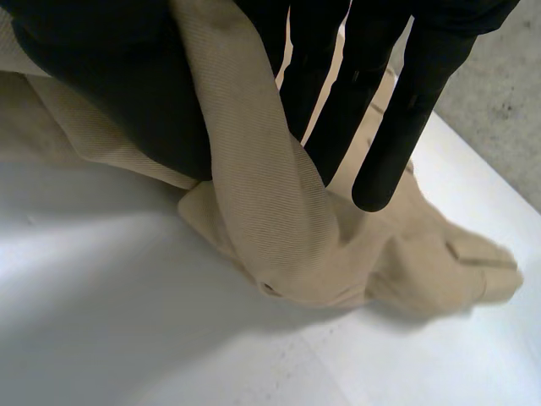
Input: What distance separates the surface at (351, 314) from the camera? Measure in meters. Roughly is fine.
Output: Maybe 0.18 meters.
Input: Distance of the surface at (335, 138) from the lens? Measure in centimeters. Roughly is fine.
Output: 14 centimeters from the camera.
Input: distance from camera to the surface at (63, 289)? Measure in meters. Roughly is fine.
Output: I'd estimate 0.12 meters.
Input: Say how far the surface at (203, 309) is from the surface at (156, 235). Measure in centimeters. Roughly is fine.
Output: It comes to 4 centimeters.
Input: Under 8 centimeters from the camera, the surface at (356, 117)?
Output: nope
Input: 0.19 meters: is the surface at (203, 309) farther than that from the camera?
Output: nope
